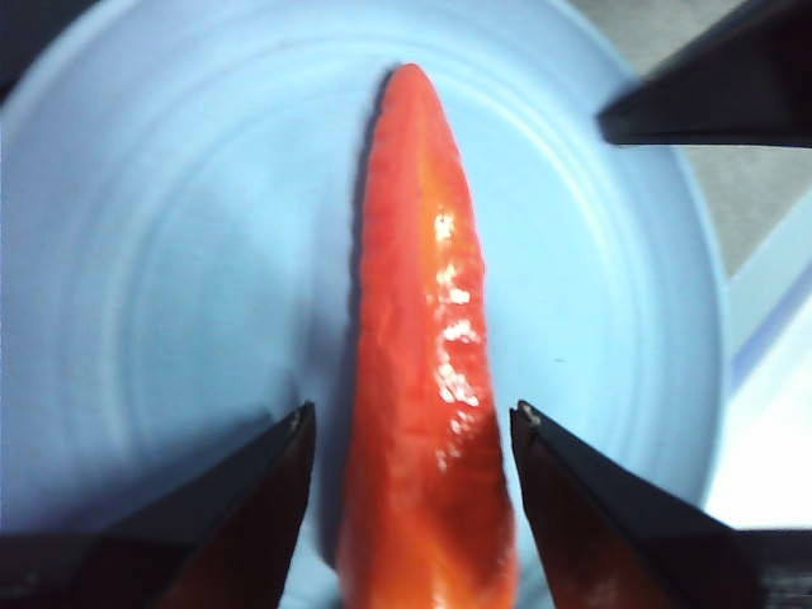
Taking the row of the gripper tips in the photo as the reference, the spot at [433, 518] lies below it.
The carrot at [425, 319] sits 1.0in from the gripper's fingertips.
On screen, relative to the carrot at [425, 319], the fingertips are lower.
